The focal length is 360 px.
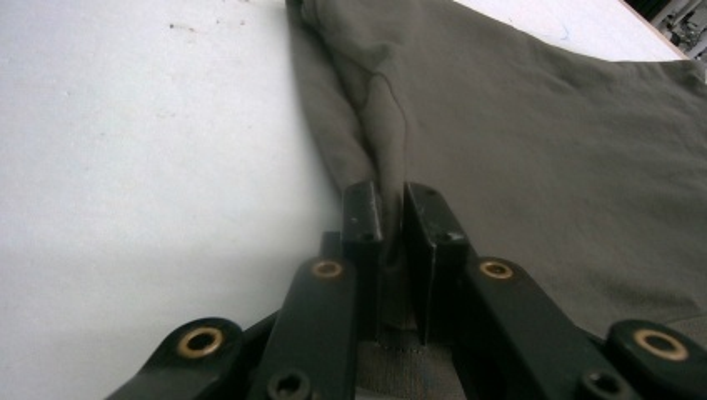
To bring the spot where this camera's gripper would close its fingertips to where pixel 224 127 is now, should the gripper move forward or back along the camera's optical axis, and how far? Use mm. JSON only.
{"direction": "forward", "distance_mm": 20}

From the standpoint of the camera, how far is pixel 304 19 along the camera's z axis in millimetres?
180

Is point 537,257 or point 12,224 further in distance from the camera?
point 537,257

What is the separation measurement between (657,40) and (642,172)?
0.333m

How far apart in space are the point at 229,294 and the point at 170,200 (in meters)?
0.035

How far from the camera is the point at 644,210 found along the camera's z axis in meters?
0.187

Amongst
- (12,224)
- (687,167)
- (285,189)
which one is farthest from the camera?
(687,167)

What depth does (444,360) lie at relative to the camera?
9.0 centimetres

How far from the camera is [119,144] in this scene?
116mm

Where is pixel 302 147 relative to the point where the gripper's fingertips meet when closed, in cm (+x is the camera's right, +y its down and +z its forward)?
(-2.9, -2.8, 2.6)

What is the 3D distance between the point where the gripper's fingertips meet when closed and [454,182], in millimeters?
52

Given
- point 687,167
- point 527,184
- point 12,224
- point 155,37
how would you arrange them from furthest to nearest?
1. point 687,167
2. point 527,184
3. point 155,37
4. point 12,224

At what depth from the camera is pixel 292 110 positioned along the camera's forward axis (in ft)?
0.491

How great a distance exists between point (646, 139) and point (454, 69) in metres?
0.138

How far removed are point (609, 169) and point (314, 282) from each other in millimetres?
202

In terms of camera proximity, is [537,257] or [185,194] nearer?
[185,194]

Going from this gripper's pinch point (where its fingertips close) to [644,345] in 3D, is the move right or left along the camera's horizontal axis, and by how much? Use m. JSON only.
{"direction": "right", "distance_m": 0.034}

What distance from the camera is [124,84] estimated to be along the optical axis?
5.12 inches

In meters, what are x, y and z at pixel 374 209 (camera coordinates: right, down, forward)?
(0.005, 0.002, 0.087)

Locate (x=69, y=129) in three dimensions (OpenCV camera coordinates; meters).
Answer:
(-0.090, -0.023, 0.113)

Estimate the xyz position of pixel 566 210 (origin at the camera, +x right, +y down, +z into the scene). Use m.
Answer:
(0.099, 0.005, 0.168)

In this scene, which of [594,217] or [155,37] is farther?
[594,217]

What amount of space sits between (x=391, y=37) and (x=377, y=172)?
103mm

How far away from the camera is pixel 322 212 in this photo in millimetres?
127

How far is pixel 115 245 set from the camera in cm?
9.8

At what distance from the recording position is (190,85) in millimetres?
140

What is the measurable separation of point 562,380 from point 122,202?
11.4 cm
